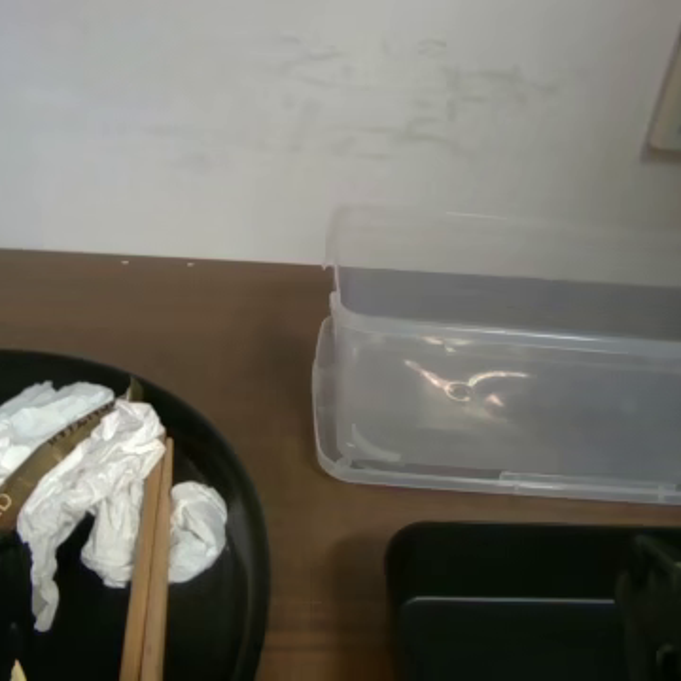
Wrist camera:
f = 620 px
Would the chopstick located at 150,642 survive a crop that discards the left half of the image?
No.
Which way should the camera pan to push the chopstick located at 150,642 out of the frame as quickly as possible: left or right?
Right.
